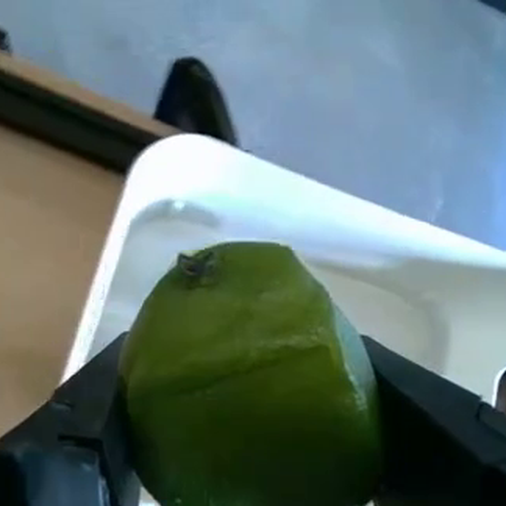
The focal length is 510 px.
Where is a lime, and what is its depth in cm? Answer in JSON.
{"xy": [247, 374], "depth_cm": 7.2}
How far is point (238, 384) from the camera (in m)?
0.072
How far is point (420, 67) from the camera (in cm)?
120.5
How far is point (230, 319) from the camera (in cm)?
7.8
